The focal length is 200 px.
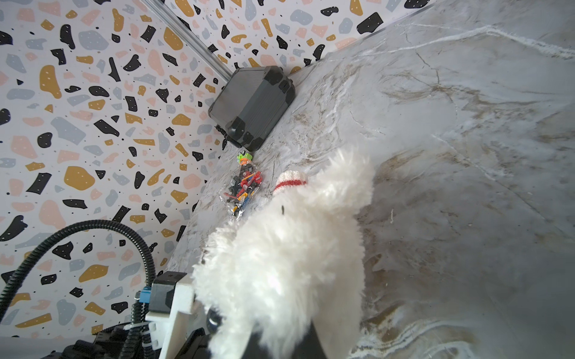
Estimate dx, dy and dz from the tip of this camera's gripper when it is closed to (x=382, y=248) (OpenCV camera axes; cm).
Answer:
(12.5, 3.3, 15.6)

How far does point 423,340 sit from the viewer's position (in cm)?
19.2

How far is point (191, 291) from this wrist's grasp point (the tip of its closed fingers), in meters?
0.162

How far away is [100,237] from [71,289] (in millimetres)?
136

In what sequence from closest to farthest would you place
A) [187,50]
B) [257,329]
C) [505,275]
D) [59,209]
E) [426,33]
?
[257,329] < [505,275] < [426,33] < [59,209] < [187,50]

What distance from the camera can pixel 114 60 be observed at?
0.609 m

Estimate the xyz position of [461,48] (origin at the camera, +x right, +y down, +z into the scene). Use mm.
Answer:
(267, -181, 303)

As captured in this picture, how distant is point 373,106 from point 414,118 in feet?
0.271

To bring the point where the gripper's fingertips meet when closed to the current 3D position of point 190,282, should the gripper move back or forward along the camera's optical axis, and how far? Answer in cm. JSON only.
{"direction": "forward", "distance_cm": 12.0}

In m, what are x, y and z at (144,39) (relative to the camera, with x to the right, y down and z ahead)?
(-0.448, -0.418, 0.654)

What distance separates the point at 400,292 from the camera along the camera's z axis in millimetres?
219

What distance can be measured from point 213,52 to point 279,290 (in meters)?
0.881

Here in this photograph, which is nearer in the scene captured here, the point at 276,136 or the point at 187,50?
the point at 276,136

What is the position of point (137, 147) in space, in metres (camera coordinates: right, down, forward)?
(-0.466, -0.088, 0.647)

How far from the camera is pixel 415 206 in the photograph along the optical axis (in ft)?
0.812

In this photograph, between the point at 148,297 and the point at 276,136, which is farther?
the point at 276,136

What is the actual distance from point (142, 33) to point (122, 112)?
25.0 cm

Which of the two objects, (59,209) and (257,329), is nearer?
(257,329)

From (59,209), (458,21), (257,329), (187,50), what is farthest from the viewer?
(187,50)

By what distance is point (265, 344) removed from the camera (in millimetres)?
61

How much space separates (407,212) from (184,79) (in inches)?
31.24

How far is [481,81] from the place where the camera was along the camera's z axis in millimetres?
263

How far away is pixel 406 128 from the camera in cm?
30.3

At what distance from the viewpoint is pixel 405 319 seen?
0.207 meters

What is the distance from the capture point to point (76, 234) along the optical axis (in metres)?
0.559

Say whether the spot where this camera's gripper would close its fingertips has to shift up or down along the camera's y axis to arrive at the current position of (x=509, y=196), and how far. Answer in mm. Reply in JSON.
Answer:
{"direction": "up", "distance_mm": 33}

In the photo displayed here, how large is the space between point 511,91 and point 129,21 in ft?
2.991
